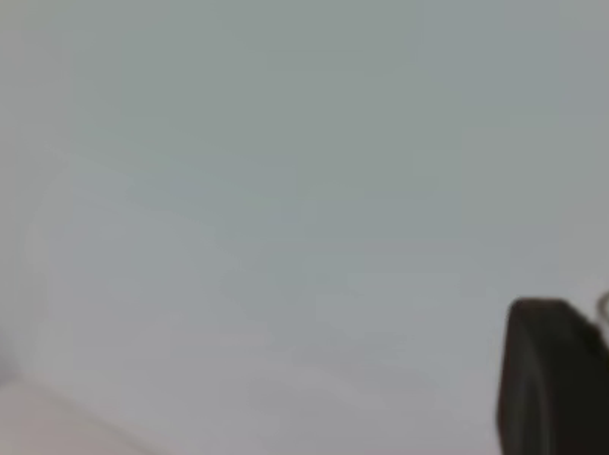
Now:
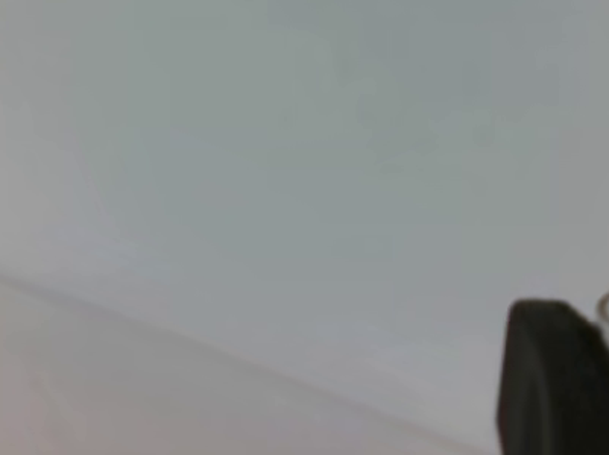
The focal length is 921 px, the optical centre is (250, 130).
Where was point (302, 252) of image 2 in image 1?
out of view
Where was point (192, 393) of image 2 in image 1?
out of view
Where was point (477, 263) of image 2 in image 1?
out of view
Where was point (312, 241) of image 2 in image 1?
out of view
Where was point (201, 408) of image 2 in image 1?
out of view
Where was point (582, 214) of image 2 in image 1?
out of view
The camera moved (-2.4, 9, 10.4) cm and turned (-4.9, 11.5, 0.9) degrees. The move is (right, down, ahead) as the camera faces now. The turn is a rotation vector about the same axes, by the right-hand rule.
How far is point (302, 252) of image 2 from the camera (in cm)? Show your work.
Match in image 1: out of view, so can't triangulate
Estimated depth ≈ 41.5 cm
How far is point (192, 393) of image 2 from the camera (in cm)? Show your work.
Match in image 1: out of view, so can't triangulate
Estimated depth ≈ 43.4 cm
